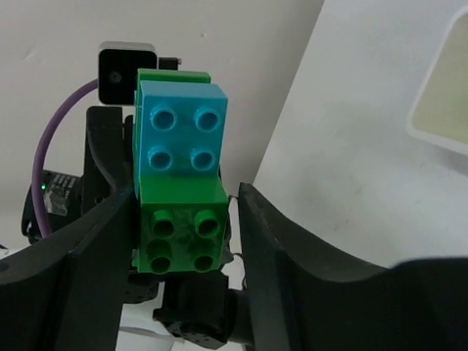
Query: Someone wants to drag the tray seen at (445, 75) to the green brick seen at (182, 242). Do they drag it right or left in the picture?
1) left 2) right
Result: 1
Query: If the robot picked up the green brick seen at (182, 242) and carried it over to the tray seen at (445, 75), would it move up or down in the image?
1) down 2) up
Result: 2
Query: Looking at this image, is the green brick seen at (182, 242) too wide for a gripper whose fingers open to 5 centimeters?
1) No 2) Yes
Result: 1
Query: The tray seen at (445, 75) is fixed. To meet it, should the green brick seen at (182, 242) go farther from the camera or closer to the camera? Choose one of those two.
1) farther 2) closer
Result: 1
